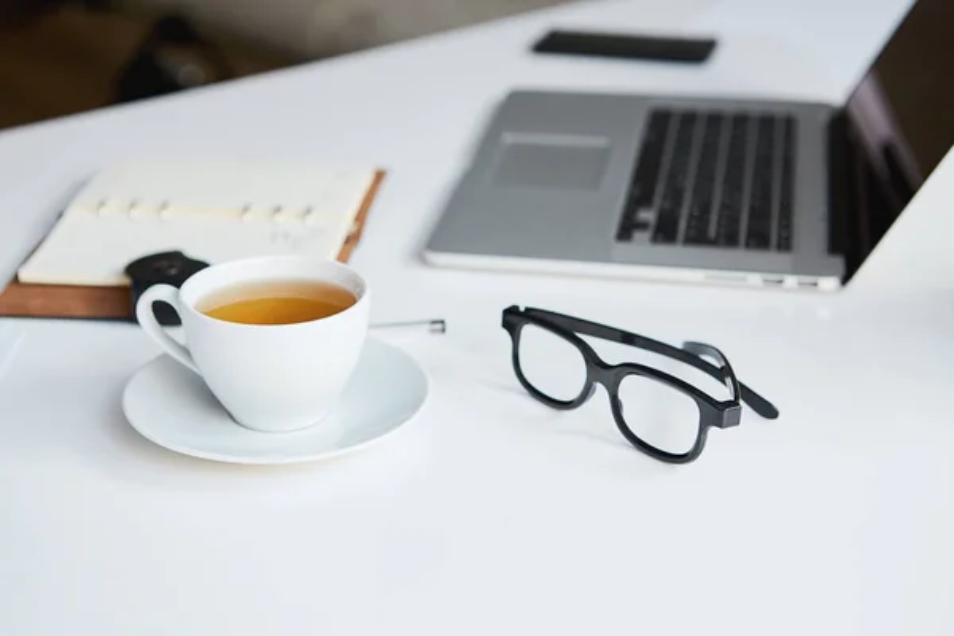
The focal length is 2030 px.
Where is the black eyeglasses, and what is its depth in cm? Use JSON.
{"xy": [627, 383], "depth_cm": 108.2}
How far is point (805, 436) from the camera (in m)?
1.036
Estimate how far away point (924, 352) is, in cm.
111.4
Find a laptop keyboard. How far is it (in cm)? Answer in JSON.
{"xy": [713, 180], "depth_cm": 132.2}
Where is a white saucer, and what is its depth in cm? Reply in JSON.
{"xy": [221, 438], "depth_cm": 101.6}
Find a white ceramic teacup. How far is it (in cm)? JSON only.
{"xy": [266, 350], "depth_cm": 98.9}
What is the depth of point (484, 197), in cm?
128.0
